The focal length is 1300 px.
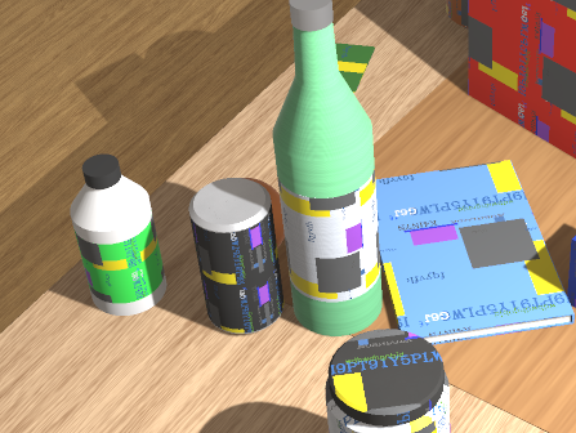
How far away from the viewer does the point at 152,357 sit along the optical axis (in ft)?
3.538

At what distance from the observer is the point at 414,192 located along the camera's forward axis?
1.190 meters

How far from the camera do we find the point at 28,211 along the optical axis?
2.460 meters

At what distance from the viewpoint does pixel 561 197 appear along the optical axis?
1.184 m

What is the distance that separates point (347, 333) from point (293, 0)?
0.989 ft

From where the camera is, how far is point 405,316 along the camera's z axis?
1.072m

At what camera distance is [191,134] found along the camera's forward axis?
2.599 m

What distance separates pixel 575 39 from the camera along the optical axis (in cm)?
114.5

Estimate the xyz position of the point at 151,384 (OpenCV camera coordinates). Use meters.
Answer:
(-0.111, 0.137, 1.056)

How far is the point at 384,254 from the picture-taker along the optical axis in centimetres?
113.1

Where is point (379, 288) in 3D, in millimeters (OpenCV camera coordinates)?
(76, 59, 1077)

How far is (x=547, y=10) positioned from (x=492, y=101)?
0.148 metres

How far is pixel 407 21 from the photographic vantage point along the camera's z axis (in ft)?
4.695

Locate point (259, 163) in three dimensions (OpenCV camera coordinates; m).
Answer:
(-0.028, -0.052, 1.263)

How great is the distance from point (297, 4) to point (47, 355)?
38.5 cm

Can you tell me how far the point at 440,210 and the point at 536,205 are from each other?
9.0cm
